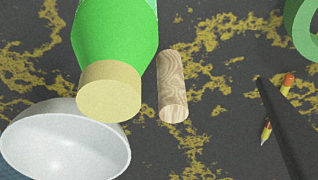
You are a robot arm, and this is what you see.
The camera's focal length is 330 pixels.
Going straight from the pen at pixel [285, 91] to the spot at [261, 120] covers six centimetres.
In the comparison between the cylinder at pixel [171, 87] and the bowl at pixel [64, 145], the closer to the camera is the cylinder.
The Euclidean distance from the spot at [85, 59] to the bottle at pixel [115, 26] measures two centimetres.
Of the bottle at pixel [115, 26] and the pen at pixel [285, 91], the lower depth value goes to the bottle.
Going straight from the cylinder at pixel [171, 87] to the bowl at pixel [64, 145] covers twenty centimetres.
